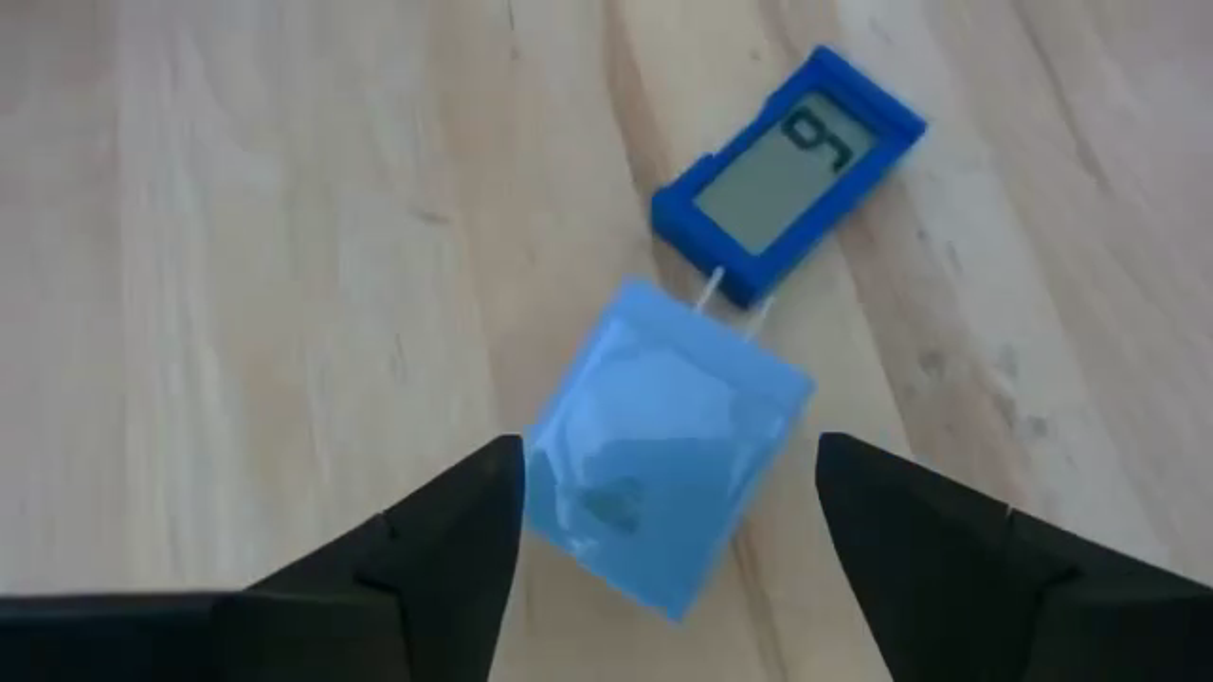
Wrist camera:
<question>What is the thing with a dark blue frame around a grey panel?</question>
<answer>It is a small digital display.</answer>
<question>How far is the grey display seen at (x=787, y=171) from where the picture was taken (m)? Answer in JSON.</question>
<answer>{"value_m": 0.150}</answer>
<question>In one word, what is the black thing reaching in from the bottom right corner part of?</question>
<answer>Gripper</answer>
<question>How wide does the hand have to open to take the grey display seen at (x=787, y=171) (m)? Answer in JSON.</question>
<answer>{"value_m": 0.021}</answer>
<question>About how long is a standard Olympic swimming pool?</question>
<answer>An Olympic swimming pool is 50 metres long.</answer>
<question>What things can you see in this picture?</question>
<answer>Small blue-framed digital display, light blue square item, wooden surface, black gripper fingers</answer>
